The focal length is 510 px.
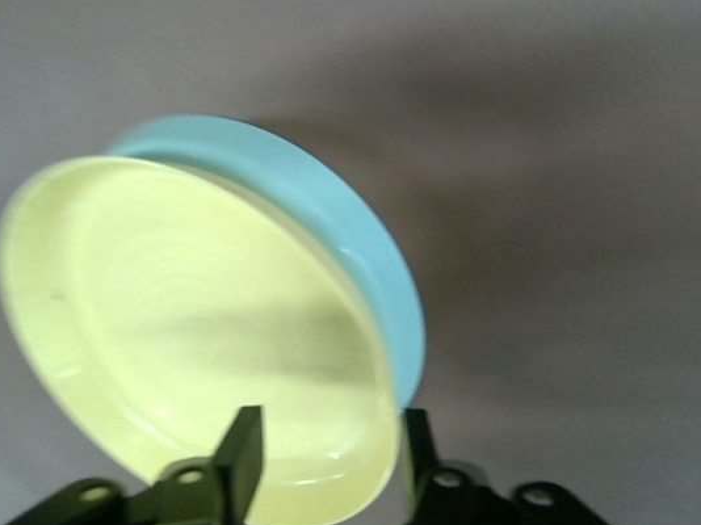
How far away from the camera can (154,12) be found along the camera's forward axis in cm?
19.1

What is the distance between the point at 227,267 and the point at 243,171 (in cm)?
4.0

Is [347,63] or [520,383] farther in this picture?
[520,383]

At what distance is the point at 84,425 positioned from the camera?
0.798 ft

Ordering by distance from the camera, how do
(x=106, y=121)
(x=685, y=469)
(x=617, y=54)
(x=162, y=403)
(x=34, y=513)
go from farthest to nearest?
(x=162, y=403) > (x=106, y=121) > (x=685, y=469) > (x=617, y=54) > (x=34, y=513)

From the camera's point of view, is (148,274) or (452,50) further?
(148,274)

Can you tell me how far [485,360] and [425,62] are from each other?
11.8cm

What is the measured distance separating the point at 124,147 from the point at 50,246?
0.051 metres

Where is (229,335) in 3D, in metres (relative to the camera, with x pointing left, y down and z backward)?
(0.051, 0.030, -0.215)

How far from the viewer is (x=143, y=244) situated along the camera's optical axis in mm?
206

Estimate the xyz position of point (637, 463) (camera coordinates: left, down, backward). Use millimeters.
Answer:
(-116, 82, -202)

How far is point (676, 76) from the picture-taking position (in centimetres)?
13.8

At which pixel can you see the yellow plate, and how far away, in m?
(181, 316), 0.219 m

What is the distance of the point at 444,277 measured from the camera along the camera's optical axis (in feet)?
0.644

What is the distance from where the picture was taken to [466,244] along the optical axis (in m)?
0.186

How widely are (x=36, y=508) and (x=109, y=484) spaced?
0.045ft

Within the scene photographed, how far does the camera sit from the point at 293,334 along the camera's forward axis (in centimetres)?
20.1

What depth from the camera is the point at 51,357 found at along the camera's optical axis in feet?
0.776
